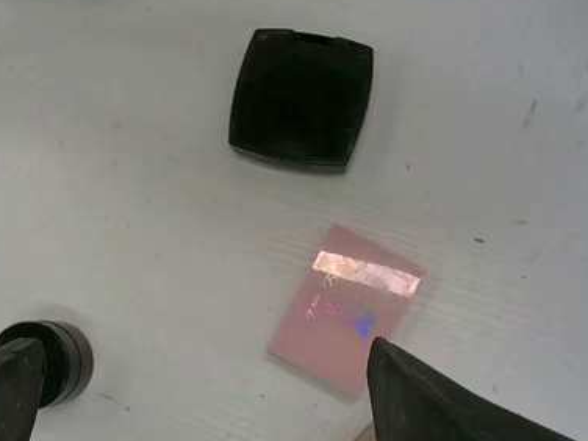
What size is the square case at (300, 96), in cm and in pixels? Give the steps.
Actual span ≈ 6.7 cm
Endpoints: (287, 166), (313, 34)
Apparent span = sqrt((313 - 287)^2 + (166 - 34)^2) = 135 px
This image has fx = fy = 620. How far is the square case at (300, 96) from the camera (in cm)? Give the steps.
Distance from the camera = focal length * actual span / apparent span = 620 * 6.7 / 135 = 30.8 cm
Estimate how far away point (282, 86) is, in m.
0.31
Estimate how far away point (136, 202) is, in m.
0.34
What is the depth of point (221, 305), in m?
0.33
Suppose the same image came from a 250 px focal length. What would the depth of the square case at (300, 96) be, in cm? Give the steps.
Distance from the camera = focal length * actual span / apparent span = 250 * 6.7 / 135 = 12.4 cm
